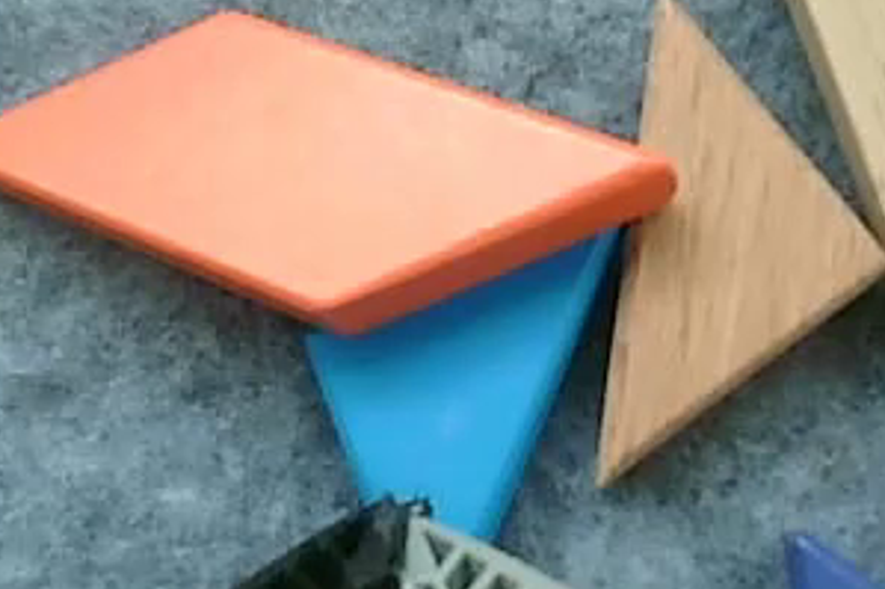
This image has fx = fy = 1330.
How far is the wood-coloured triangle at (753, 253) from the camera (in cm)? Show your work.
Actual size ≈ 2.2 cm
Edges: (632, 238), (884, 270)
Size in the image = √((884 − 632)² + (270 − 238)²) = 254 px
Depth = focal length × actual size / size in the image = 1330 × 2.2 / 254 = 11.5 cm
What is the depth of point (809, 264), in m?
0.119
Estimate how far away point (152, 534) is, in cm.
13.7
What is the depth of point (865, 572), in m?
0.126
